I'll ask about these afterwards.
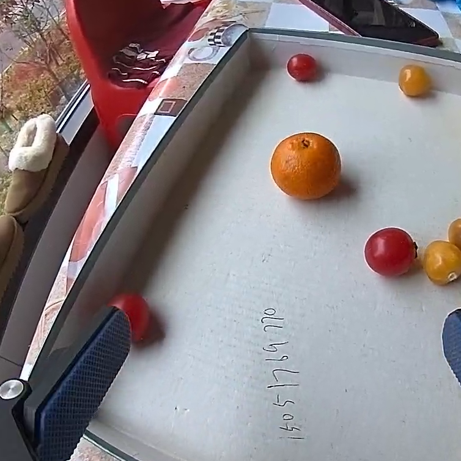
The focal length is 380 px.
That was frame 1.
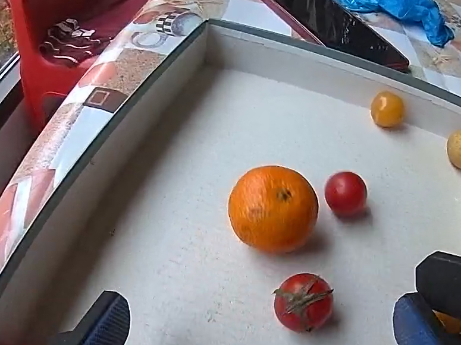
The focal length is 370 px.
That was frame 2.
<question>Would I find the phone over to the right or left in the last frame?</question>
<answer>Right</answer>
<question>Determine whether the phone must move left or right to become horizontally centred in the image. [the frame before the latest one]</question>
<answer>Left</answer>
